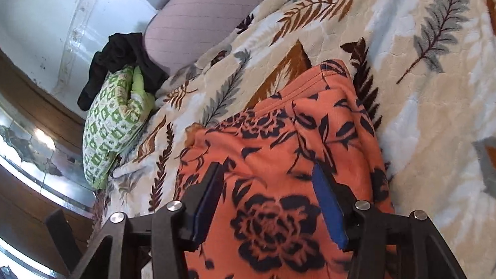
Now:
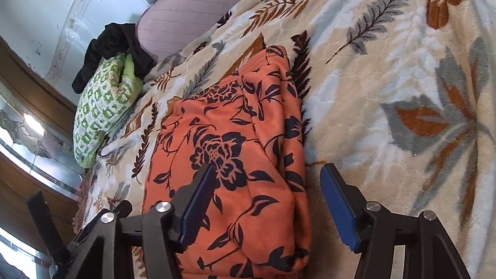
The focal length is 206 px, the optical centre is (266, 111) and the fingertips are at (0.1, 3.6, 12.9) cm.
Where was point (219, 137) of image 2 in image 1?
[276, 201]
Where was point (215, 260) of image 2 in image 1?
out of view
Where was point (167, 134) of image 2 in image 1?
[190, 177]
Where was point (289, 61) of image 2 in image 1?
[352, 82]
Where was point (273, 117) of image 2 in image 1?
[358, 175]
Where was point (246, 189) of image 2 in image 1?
[324, 273]
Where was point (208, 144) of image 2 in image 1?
[258, 210]
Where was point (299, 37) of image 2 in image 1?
[356, 47]
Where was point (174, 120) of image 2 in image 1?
[197, 155]
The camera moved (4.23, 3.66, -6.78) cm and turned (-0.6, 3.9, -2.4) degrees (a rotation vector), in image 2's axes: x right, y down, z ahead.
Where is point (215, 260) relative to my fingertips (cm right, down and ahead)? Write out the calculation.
Same point in image 1: out of view, so can't triangulate
Estimated depth: about 13.0 cm
Right of the camera: about -4.1 cm
Down from the camera: about 12.0 cm
Offset = (right, down, depth) - fingertips = (-4.1, 12.0, 13.0) - (0.1, 3.6, 12.9) = (-4.2, 8.4, 0.1) cm
Would closing now pinch that exact spot? no
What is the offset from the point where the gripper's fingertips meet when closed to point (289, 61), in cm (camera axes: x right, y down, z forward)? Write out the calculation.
Same point in image 1: (352, 82)
Lens distortion: too large to triangulate
Estimated depth: about 25.6 cm
Right of the camera = (x - centre x) * depth / focal length = (289 - 266) * 25.6 / 206 = 2.9 cm
Down from the camera = (y - centre y) * depth / focal length = (61 - 111) * 25.6 / 206 = -6.2 cm
Offset = (right, down, depth) - fingertips = (2.9, -6.2, 25.6) - (0.1, 3.6, 12.9) = (2.8, -9.8, 12.7) cm
Would closing now pinch that exact spot? no
